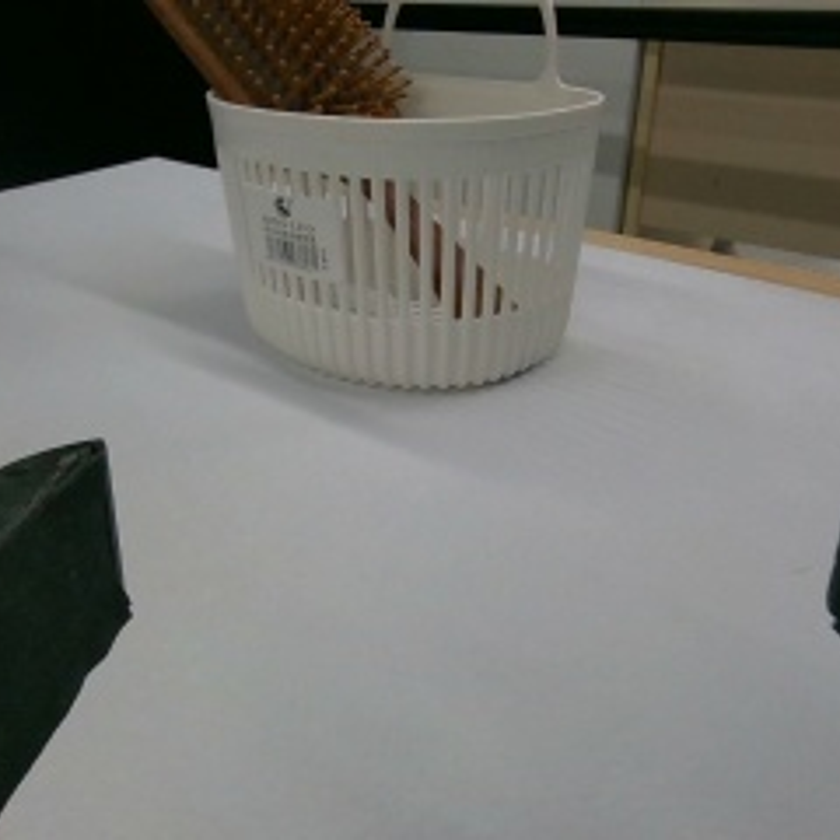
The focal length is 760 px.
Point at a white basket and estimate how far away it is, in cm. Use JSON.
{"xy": [407, 218], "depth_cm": 26.2}
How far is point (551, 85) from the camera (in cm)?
30.5
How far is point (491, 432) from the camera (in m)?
0.27
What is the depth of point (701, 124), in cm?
134.1
